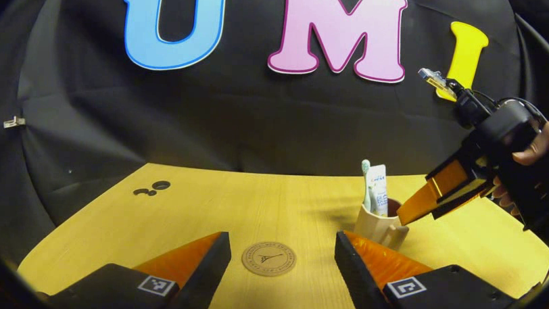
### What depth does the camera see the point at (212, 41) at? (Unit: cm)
It's 42.0 centimetres away.

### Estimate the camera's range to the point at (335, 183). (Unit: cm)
Close to 58.8 centimetres.

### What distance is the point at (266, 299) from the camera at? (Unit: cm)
23.6 centimetres.

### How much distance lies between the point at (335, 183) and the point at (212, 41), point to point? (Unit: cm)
52.6 centimetres

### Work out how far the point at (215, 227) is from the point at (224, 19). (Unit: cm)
Estimated: 51.0 centimetres.

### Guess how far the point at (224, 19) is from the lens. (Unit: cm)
Maybe 39.9 centimetres.

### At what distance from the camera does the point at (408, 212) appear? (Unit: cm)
I'd estimate 24.3 centimetres.

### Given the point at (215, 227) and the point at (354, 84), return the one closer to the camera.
The point at (215, 227) is closest.

